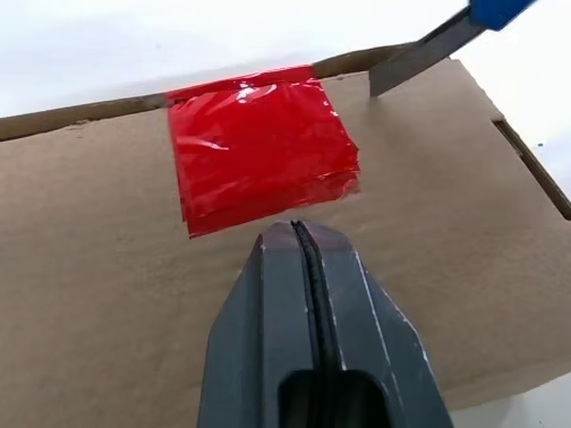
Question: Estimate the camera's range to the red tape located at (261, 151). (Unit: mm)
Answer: About 117 mm

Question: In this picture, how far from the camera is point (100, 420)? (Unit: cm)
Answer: About 8.2 cm

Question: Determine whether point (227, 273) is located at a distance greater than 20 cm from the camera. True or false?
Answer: False

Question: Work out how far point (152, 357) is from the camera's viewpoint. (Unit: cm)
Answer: About 8.9 cm

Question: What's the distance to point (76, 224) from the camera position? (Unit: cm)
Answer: About 10.5 cm

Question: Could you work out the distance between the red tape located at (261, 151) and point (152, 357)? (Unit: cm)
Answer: About 5.7 cm

